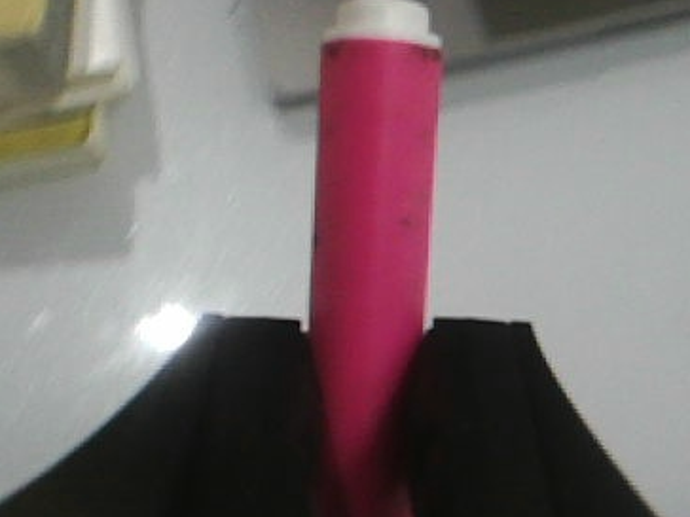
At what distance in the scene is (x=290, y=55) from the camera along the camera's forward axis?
1.146ft

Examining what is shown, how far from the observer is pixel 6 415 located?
0.981 ft

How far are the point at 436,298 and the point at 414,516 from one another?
0.667 ft

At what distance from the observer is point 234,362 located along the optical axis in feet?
0.349

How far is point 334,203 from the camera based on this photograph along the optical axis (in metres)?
0.110

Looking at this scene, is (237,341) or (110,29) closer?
(237,341)

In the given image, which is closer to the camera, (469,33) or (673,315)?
(673,315)

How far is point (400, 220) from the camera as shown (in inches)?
4.31

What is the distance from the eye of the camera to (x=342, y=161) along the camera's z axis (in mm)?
109

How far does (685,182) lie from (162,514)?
28.9 centimetres

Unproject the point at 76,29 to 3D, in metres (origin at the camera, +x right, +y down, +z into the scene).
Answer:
(-0.093, -0.079, 0.319)

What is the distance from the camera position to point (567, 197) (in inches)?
12.88

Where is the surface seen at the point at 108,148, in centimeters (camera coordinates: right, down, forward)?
(-8.7, -4.1, 34.4)

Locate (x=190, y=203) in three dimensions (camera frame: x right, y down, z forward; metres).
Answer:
(-0.055, -0.020, 0.332)

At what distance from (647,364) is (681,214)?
58 mm

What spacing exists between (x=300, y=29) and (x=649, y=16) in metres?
0.135

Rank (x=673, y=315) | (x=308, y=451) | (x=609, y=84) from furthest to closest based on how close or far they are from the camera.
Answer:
(x=609, y=84) > (x=673, y=315) > (x=308, y=451)

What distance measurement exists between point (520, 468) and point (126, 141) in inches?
11.10

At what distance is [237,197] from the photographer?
0.332 m

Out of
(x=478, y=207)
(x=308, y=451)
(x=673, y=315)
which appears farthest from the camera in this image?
(x=478, y=207)

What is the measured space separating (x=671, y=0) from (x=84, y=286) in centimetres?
24.4

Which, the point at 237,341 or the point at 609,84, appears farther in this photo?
the point at 609,84

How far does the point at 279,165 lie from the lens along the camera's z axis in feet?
1.109
